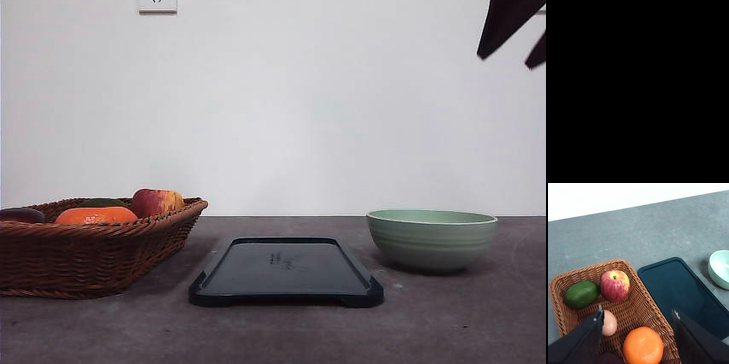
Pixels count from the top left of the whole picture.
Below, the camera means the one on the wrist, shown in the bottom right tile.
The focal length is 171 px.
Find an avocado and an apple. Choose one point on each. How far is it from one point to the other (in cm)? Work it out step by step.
Avocado: pixel (582, 294), depth: about 38.4 cm
Apple: pixel (614, 286), depth: about 38.6 cm
Gap in the image plane: about 7.5 cm
Depth gap = 38.6 - 38.4 = 0.2 cm
Total distance = sqrt(gap in the image plane^2 + depth gap^2) = sqrt(7.5^2 + 0.2^2) = 7.5 cm
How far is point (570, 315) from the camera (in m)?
0.380
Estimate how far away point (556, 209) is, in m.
0.623
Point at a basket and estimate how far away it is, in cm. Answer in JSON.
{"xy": [627, 268], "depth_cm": 45.0}
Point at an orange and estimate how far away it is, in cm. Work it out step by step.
Position in the image: (642, 346)
Edge pixels: (623, 345), (663, 345)
Size in the image = 663 - 623 = 40 px
Physical size: about 7.7 cm
Distance from the camera = focal length * physical size / size in the image = 171 * 7.7 / 40 = 32.9 cm
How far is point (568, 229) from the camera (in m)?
0.623
